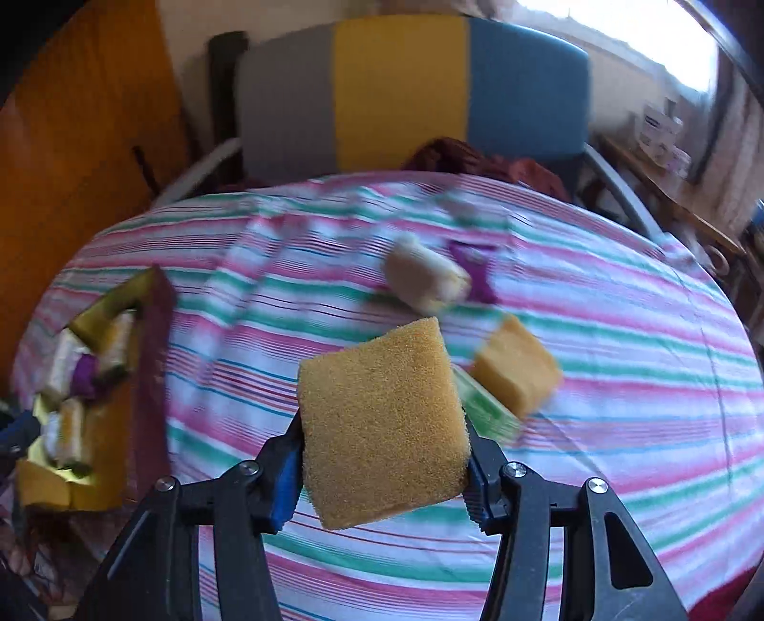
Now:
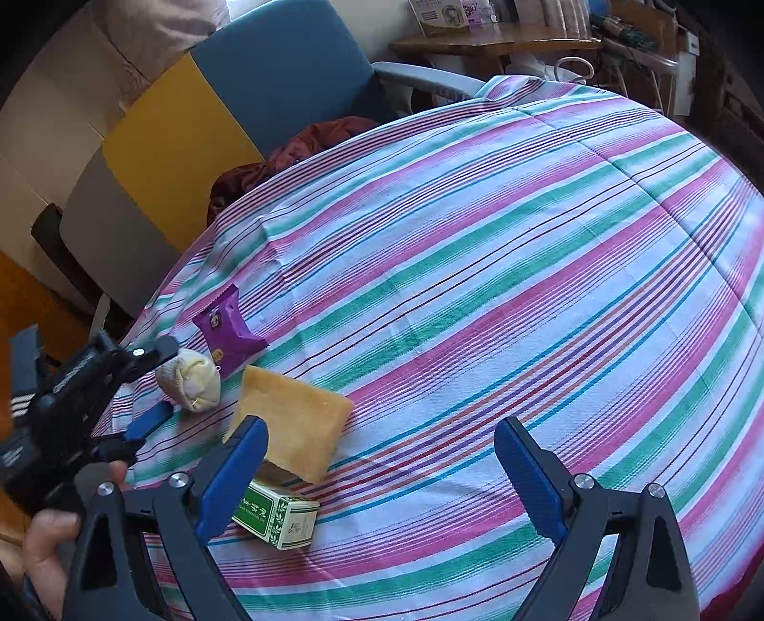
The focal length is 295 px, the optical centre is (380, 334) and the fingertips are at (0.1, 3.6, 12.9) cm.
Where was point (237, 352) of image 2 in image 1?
[477, 292]
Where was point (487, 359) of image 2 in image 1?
[624, 404]
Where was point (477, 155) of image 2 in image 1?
[647, 288]
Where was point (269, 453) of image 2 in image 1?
[516, 378]
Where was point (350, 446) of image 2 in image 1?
[543, 407]
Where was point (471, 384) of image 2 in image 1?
[613, 411]
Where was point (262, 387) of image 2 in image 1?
[518, 334]
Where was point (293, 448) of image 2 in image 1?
[533, 385]
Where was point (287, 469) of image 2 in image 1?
[525, 396]
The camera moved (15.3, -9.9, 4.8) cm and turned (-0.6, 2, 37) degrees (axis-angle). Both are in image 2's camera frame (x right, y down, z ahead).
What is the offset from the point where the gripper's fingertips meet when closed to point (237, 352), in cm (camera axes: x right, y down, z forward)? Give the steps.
In image 1: (477, 292)
Lens distortion: too large to triangulate
Estimated depth ≈ 21.7 cm
Right of the camera ≈ -11.5 cm
Down from the camera ≈ 1.4 cm
Offset = (right, down, depth) - fingertips = (-11.5, 1.4, 21.7) - (0.1, 3.6, 12.9) = (-11.6, -2.2, 8.8) cm
Would closing now pinch that exact spot? no
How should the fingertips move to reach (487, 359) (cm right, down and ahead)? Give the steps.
In image 1: (624, 404)
Lens distortion: too large to triangulate
Estimated depth ≈ 16.0 cm
Right of the camera ≈ 6.1 cm
Down from the camera ≈ 1.4 cm
Offset = (right, down, depth) - fingertips = (6.1, 1.4, 16.0) - (0.1, 3.6, 12.9) = (6.0, -2.2, 3.1) cm
Would closing now pinch that exact spot? no
